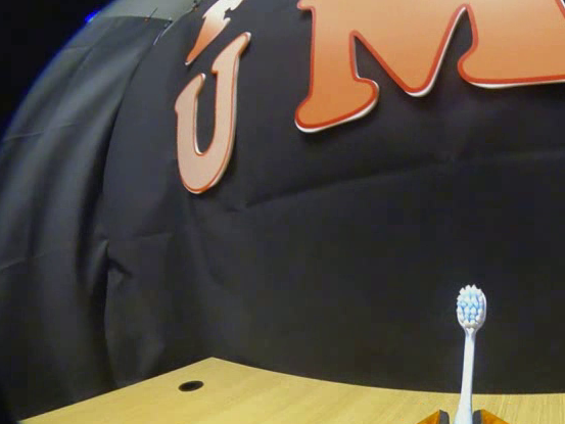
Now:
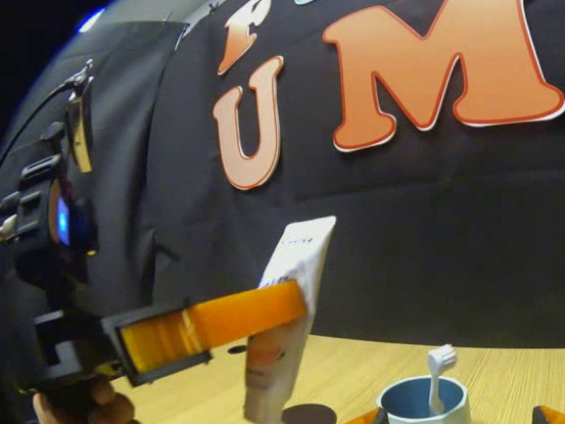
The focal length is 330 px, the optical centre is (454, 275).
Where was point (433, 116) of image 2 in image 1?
[430, 78]
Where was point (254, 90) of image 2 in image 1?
[216, 74]
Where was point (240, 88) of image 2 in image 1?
[203, 74]
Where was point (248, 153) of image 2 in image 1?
[203, 148]
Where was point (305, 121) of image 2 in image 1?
[266, 100]
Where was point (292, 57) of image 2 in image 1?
[261, 32]
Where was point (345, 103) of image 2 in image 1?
[314, 73]
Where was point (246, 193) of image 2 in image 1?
[199, 197]
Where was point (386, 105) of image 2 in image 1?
[366, 69]
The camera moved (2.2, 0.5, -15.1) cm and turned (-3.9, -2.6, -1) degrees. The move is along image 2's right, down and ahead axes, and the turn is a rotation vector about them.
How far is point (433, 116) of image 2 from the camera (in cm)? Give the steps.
Match in image 1: (430, 78)
Lens distortion: too large to triangulate
Depth by eye: about 41.9 cm
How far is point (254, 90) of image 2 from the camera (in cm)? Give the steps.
Match in image 1: (216, 74)
Lens distortion: too large to triangulate
Depth by eye: about 50.5 cm
